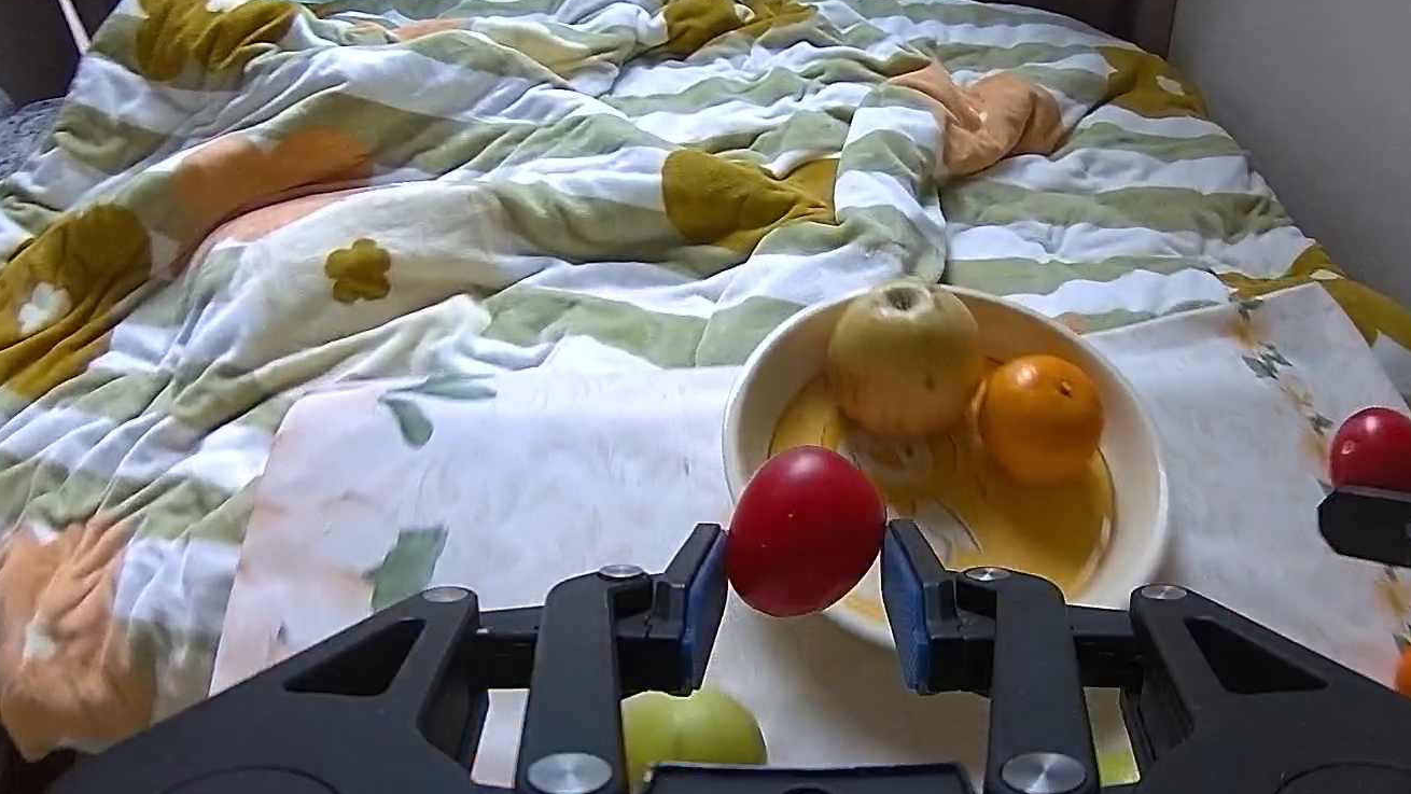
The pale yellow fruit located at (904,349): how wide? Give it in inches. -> roughly 2.7 inches
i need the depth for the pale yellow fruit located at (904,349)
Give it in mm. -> Close to 332 millimetres.
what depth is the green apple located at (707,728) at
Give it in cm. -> Its depth is about 23.0 centimetres.
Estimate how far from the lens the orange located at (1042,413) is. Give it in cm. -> 32.5 centimetres from the camera.
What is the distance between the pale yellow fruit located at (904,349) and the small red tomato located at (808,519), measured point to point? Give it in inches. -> approx 7.9 inches
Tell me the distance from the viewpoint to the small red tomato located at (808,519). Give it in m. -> I'd say 0.139 metres.
